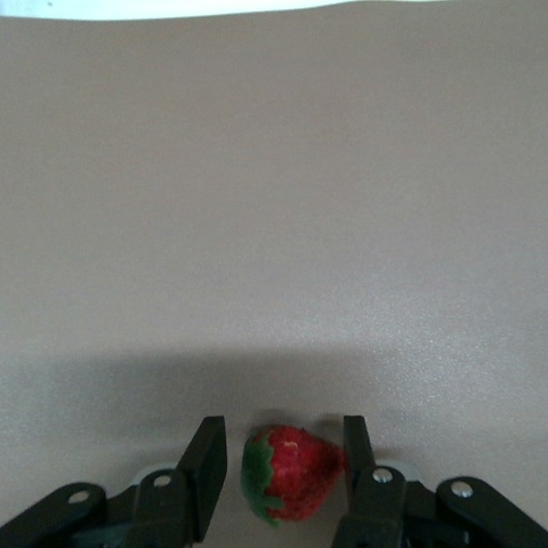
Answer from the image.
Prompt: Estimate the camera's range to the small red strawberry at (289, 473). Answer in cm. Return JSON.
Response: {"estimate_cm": 13.9}

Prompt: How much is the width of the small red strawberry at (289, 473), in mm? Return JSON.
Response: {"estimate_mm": 31}

